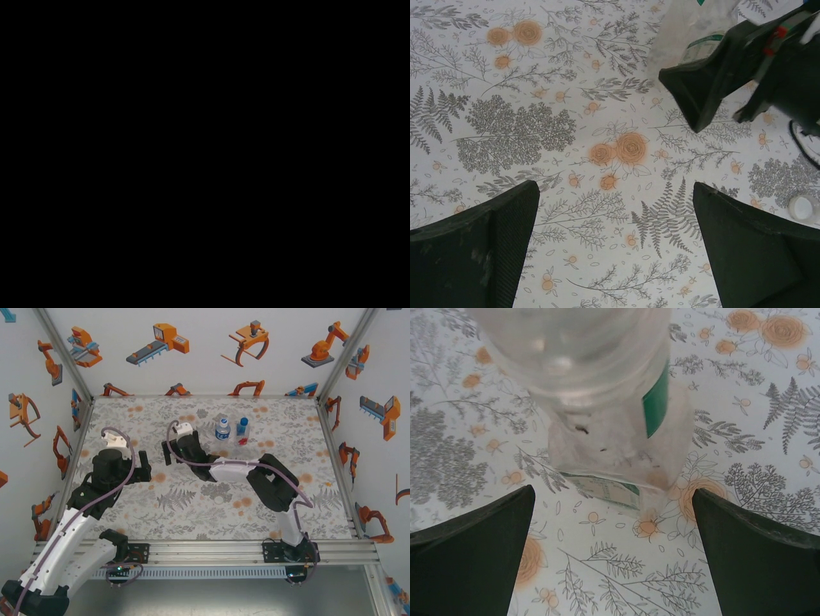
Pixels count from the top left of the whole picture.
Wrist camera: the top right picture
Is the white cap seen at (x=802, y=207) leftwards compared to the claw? no
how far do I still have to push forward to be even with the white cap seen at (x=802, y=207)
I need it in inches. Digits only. 3.7
